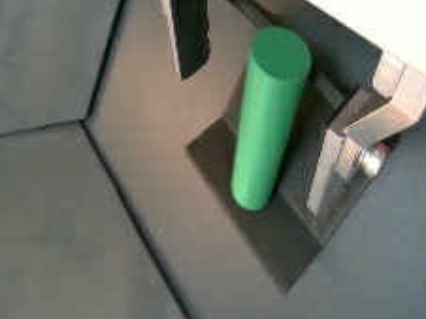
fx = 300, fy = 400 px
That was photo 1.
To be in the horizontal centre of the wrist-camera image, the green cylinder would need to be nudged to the left.
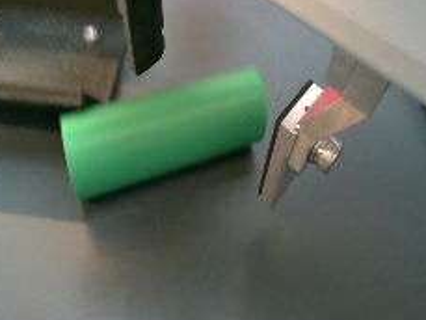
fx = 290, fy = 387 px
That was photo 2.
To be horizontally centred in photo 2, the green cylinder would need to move right.
